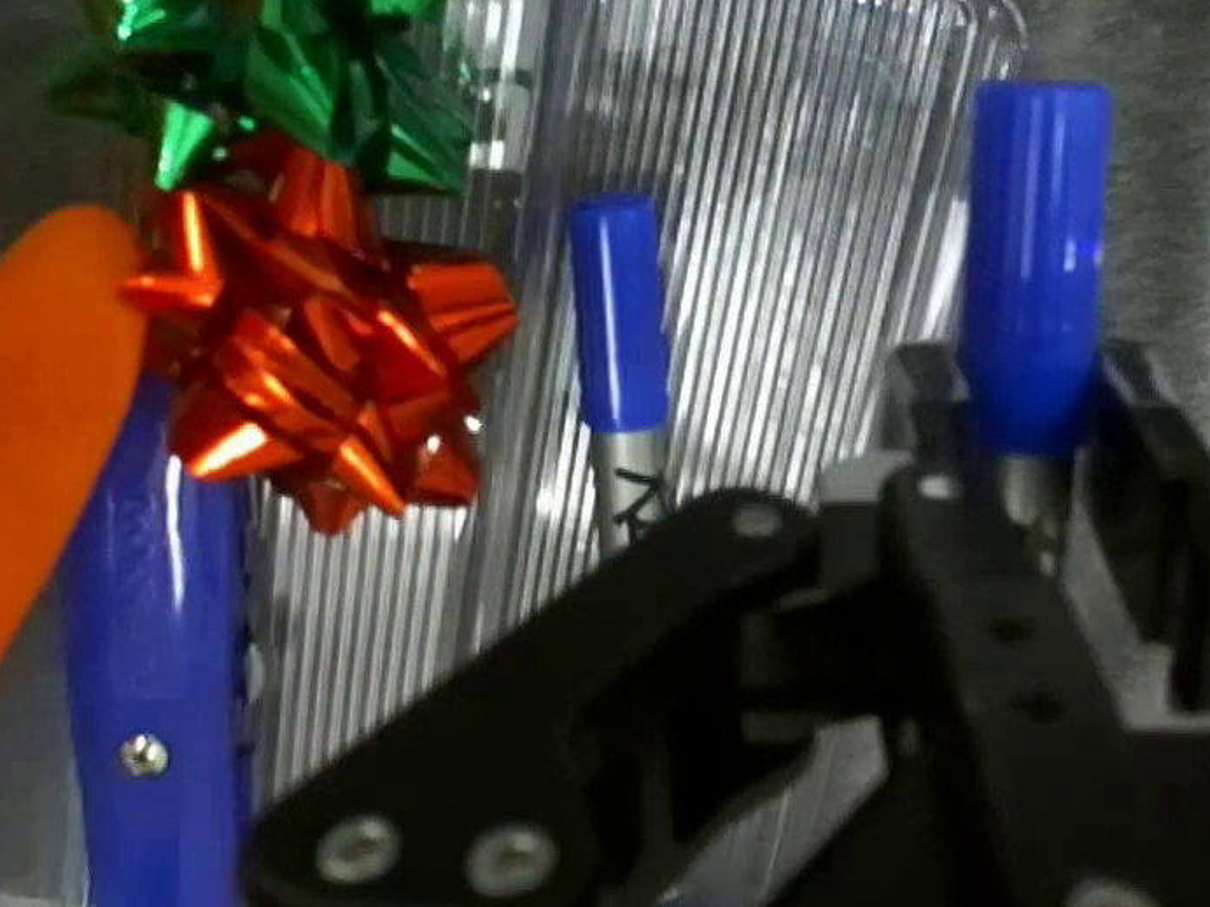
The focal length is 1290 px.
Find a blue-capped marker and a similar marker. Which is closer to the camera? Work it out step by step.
Blue-capped marker: at (1037, 267), depth ≈ 16.2 cm
Similar marker: at (620, 312), depth ≈ 24.0 cm
Comparison: 16.2 < 24.0
Answer: blue-capped marker
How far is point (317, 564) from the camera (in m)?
0.261
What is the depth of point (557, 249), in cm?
24.8
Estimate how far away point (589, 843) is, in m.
0.085
